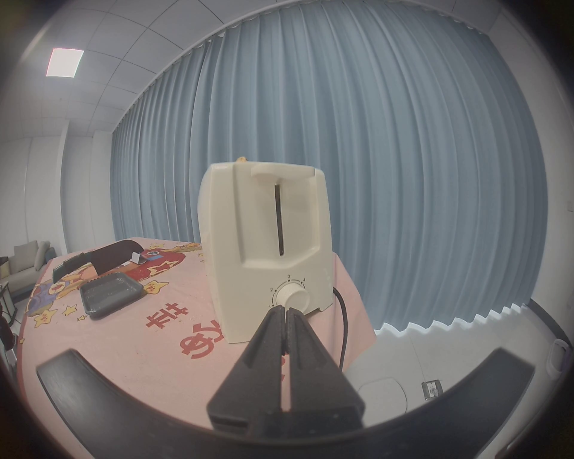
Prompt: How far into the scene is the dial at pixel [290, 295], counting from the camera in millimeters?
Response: 127 mm.

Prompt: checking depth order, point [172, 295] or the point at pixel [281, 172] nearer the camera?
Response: The point at pixel [281, 172].

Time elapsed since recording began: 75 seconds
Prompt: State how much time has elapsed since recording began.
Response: 75 seconds

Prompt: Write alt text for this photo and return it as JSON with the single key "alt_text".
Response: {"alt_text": "A cream toaster on a table in front of a long blue curtain, with a black gripper in the foreground."}

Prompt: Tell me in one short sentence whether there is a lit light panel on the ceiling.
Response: Yes, a lit square panel is on the ceiling at the upper left.

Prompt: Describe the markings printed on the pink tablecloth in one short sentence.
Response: The pink tablecloth has red characters and yellow stars printed on it.

